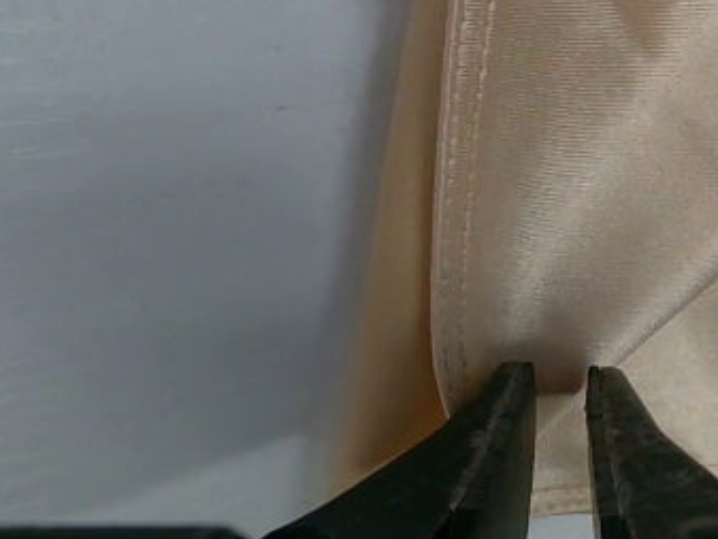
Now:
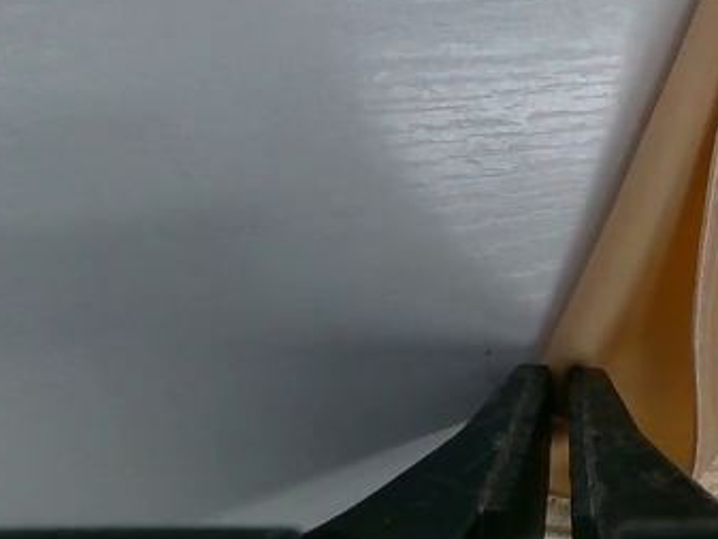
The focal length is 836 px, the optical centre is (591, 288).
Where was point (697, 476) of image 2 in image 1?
on the gripper
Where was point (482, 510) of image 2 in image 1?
on the gripper
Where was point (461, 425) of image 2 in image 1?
on the gripper
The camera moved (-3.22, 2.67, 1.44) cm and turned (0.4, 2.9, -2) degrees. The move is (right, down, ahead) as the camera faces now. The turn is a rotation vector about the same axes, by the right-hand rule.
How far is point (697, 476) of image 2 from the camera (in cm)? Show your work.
Same point in image 1: it moves with the camera, so can't triangulate
Depth: about 9.2 cm
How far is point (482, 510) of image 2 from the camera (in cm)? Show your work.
Same point in image 1: it moves with the camera, so can't triangulate
Depth: about 8.9 cm
